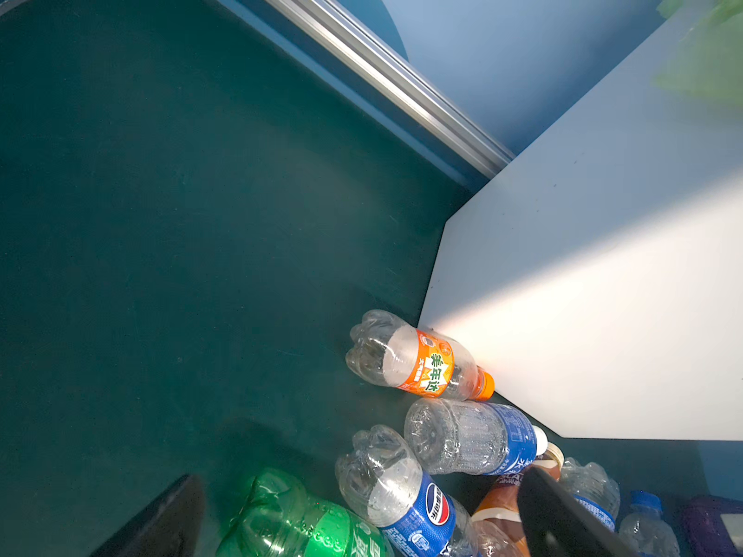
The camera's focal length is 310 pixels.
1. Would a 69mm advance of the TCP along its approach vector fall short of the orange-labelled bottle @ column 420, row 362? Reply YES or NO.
YES
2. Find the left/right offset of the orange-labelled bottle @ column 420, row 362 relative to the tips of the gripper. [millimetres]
Right 54mm
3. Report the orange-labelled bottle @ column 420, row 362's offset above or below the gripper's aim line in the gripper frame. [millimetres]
Down 79mm
